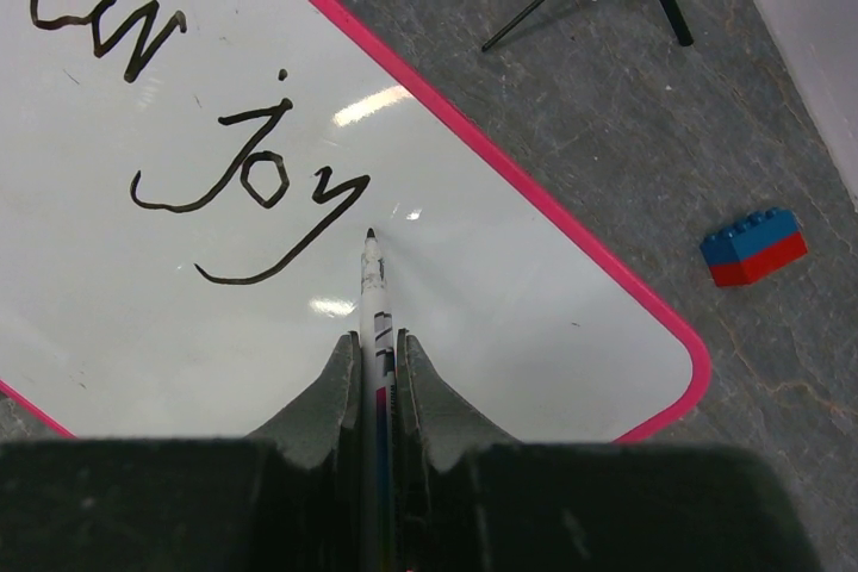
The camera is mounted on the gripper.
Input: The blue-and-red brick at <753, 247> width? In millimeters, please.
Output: Just about 46mm.
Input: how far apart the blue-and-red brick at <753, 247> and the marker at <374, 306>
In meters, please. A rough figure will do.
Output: Straight line: 0.38m.
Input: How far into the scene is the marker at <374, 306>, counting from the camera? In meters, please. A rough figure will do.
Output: Looks like 0.15m.
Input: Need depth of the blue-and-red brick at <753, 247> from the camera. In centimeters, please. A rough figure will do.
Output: I'd estimate 40cm.
